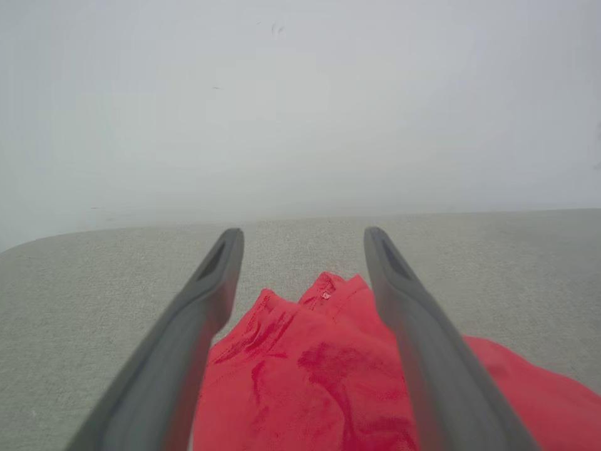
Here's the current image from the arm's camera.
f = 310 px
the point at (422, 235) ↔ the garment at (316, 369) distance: 27.2 cm
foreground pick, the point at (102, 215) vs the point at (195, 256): The point at (195, 256)
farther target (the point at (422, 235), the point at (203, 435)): The point at (422, 235)
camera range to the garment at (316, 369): 21.8 cm
